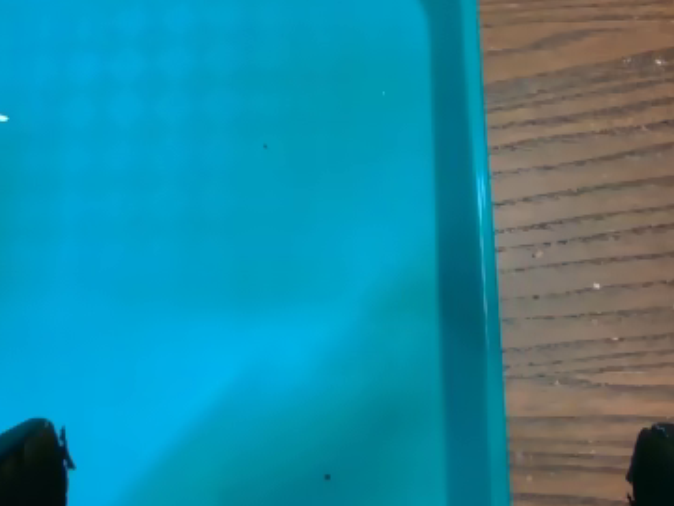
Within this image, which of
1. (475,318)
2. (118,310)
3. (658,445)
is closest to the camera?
(658,445)

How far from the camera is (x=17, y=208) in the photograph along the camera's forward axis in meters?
0.22

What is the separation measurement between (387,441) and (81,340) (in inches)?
4.21

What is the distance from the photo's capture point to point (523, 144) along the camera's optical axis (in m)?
0.21

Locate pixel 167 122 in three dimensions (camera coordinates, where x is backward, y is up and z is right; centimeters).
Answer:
(-21.7, 4.7, -6.1)

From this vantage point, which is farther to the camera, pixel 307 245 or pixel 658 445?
pixel 307 245

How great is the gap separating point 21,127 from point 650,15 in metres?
0.23

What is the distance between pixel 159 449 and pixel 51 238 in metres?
0.08

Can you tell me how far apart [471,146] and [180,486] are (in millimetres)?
141

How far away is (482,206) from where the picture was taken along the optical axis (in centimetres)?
18.5

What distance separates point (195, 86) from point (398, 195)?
8.4 centimetres

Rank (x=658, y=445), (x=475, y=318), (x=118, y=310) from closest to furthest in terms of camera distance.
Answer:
(x=658, y=445)
(x=475, y=318)
(x=118, y=310)

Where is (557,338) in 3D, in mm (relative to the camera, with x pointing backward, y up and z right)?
(-193, -27, 70)

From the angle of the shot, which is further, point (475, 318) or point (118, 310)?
point (118, 310)

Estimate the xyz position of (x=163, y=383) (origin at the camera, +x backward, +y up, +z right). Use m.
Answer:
(-0.200, -0.043, -0.057)

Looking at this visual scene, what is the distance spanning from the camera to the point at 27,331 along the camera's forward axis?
208 mm

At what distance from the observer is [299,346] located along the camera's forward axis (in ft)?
0.65

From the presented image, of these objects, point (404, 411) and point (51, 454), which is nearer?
point (51, 454)

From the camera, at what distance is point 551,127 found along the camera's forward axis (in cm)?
20.6

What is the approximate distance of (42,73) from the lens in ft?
0.74

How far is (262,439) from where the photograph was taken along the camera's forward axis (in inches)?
7.63

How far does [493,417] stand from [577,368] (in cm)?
3.7

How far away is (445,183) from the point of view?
199 millimetres
